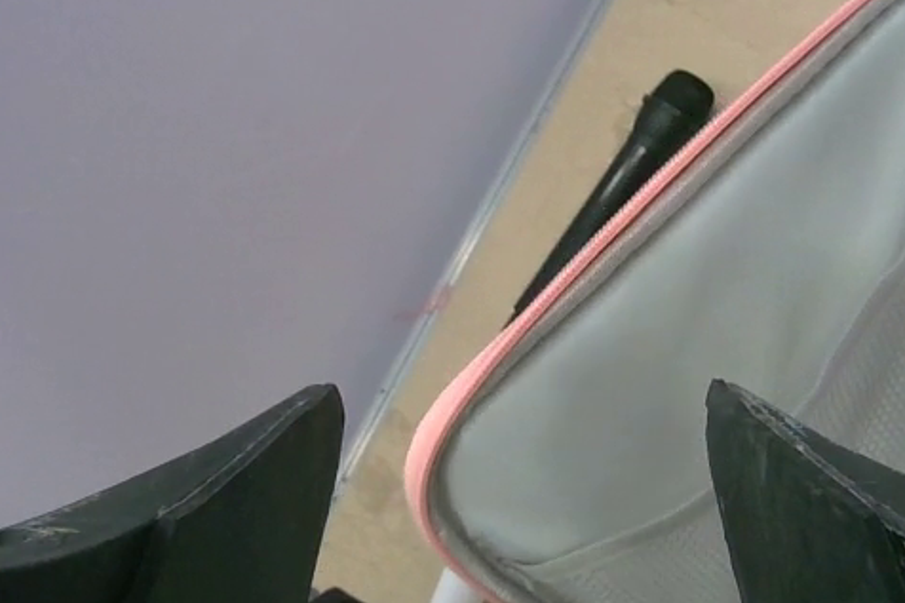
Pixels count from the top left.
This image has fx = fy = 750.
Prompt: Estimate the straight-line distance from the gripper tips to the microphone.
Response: 422 mm

